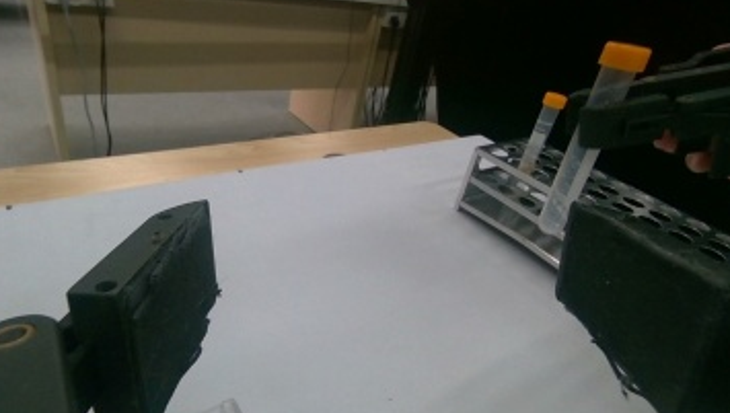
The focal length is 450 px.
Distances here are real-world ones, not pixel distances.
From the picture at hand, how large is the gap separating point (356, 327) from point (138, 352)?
25.7cm

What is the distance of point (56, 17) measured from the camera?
1221 mm

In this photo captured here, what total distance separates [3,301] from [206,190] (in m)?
0.188

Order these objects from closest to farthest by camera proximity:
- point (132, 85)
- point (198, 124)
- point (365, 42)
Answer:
point (132, 85), point (365, 42), point (198, 124)

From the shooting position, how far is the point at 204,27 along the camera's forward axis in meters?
1.453

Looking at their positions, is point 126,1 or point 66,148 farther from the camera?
point 66,148

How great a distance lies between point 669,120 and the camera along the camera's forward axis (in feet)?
0.755

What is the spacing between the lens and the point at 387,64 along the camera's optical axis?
6.247 feet

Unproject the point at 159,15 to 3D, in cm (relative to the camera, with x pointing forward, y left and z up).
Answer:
(136.3, 63.9, 59.4)

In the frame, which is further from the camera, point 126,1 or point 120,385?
point 126,1

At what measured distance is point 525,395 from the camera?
291 mm

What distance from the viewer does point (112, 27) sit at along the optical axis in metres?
1.306

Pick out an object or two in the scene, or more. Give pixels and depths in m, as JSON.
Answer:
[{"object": "pale wooden desk", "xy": [216, 35], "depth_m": 1.487}]

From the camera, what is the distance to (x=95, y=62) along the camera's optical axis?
4.311ft

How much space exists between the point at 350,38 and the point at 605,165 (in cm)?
106.9

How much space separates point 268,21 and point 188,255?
5.394ft

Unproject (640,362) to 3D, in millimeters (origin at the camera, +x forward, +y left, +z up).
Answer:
(79, -48, -27)

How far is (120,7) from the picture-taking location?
1.294 metres
